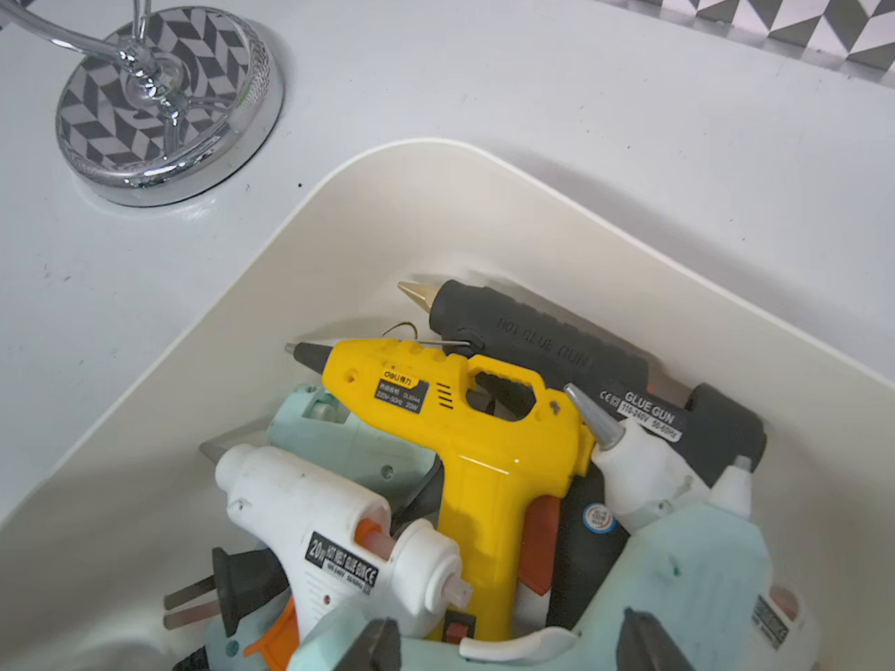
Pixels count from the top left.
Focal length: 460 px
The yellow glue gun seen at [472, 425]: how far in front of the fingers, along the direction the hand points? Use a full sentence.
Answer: Measured along the approach axis, the fingertips are short of the yellow glue gun seen at [472, 425] by 8.1cm.
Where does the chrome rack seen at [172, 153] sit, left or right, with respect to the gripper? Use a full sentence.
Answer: With respect to the fingers, the chrome rack seen at [172, 153] is located on the left.
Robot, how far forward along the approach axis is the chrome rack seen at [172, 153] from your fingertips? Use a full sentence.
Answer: The gripper's remaining advance to be level with the chrome rack seen at [172, 153] is 25.5cm.
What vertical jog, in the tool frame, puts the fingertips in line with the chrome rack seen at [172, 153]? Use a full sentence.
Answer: From the hand camera's perspective, the chrome rack seen at [172, 153] is offset from the gripper centerline by 6.6cm up.
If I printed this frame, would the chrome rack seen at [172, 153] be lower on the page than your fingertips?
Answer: No.
